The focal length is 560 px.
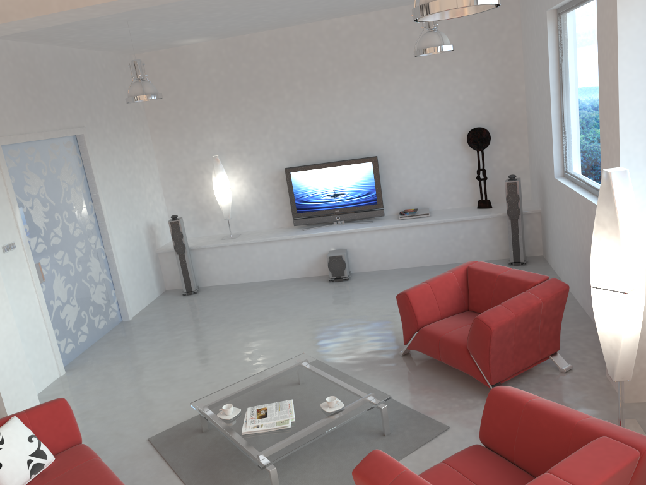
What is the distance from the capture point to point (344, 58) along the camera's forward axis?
7.85 metres

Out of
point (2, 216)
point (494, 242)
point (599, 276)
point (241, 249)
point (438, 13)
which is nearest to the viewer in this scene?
point (438, 13)

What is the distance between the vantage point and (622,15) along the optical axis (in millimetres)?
3417

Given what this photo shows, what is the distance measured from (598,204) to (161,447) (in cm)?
360

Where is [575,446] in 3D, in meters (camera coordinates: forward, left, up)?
(2.74, -1.24, -1.00)

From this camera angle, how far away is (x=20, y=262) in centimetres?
562

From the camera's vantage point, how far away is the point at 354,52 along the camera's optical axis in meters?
7.82

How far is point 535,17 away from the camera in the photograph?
6.53m

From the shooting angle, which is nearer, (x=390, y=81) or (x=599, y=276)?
(x=599, y=276)

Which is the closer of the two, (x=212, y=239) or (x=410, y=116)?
(x=410, y=116)

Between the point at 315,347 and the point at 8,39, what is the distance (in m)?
4.46

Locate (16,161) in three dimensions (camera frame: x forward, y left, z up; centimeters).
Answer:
(583, 320, 84)

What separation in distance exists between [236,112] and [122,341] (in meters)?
3.66

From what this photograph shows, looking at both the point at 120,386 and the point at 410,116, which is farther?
the point at 410,116

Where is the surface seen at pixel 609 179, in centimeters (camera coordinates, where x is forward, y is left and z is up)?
(330, -169, 37)

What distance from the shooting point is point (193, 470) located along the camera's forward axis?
13.2 feet

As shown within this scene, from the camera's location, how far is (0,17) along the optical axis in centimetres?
404

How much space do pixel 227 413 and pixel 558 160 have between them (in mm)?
4601

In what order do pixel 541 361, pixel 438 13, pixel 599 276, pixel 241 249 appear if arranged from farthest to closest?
pixel 241 249, pixel 541 361, pixel 599 276, pixel 438 13

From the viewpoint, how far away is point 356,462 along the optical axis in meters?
3.85

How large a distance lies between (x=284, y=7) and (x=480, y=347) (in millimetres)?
4338

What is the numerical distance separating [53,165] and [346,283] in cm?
389

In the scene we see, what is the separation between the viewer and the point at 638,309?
11.4 ft
